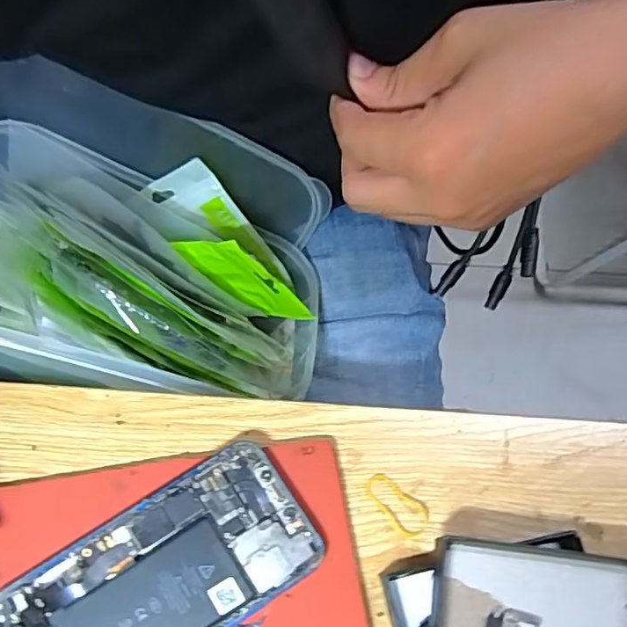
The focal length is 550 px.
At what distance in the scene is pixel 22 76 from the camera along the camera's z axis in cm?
37.6

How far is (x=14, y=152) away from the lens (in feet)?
1.097

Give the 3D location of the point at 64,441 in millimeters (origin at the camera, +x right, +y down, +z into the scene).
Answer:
(-126, 65, 264)

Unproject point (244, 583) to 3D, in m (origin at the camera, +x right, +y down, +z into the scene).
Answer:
(-0.031, 0.123, 0.231)

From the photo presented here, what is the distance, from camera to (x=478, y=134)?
0.240 metres

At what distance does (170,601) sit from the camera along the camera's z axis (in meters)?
0.225

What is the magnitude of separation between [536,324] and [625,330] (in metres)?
0.197

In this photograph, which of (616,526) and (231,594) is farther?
(616,526)

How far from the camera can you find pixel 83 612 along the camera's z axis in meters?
0.219

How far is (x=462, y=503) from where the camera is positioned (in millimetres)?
270

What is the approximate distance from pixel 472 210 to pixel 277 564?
0.596 feet

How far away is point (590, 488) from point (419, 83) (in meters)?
0.210

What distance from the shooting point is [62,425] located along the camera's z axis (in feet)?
0.875

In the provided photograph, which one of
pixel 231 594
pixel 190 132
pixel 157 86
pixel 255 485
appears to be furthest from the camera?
pixel 190 132

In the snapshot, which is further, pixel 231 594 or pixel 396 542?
pixel 396 542

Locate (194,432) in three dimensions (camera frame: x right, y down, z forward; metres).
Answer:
(-0.061, 0.062, 0.272)

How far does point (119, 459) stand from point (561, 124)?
0.242 m

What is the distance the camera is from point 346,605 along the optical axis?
9.36 inches

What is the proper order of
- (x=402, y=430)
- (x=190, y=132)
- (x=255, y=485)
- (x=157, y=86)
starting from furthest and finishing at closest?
(x=190, y=132)
(x=157, y=86)
(x=402, y=430)
(x=255, y=485)

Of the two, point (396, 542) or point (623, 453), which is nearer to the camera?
point (396, 542)

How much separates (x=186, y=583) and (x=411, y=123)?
22.0 centimetres

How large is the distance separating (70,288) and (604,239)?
3.856 feet

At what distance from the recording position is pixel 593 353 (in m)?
1.125
